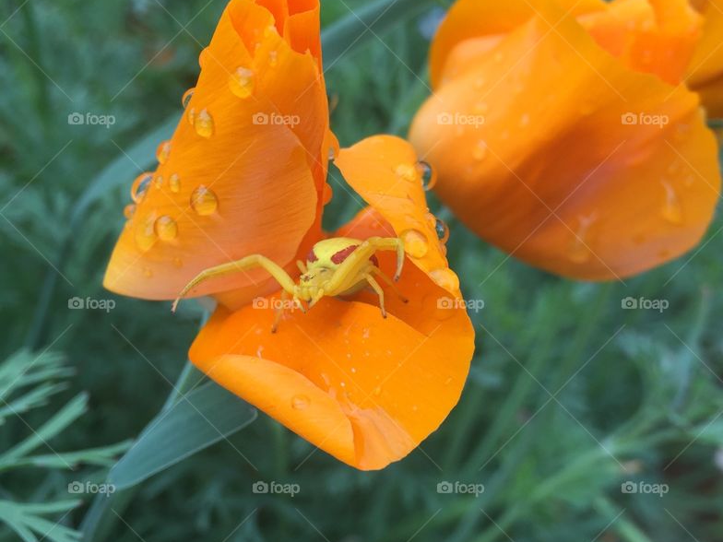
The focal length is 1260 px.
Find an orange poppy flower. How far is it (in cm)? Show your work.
Pixel: (278, 219)
Edges: (219, 20), (389, 459)
Apparent size = sqrt((389 - 219)**2 + (459 - 20)**2) = 471 px
Real size ~ 4.9 cm
Distance from the camera = focal length * real size / apparent size = 1260 * 4.9 / 471 = 13.1 cm
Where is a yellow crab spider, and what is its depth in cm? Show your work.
Pixel: (320, 271)
Edges: (182, 289), (403, 260)
Apparent size = sqrt((403 - 182)**2 + (289 - 260)**2) = 223 px
Real size ~ 2.4 cm
Distance from the camera = focal length * real size / apparent size = 1260 * 2.4 / 223 = 13.6 cm
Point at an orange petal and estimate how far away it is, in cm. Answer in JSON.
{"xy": [237, 151], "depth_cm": 12.9}
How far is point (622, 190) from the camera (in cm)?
16.2
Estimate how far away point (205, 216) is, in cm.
13.4
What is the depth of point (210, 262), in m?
0.138
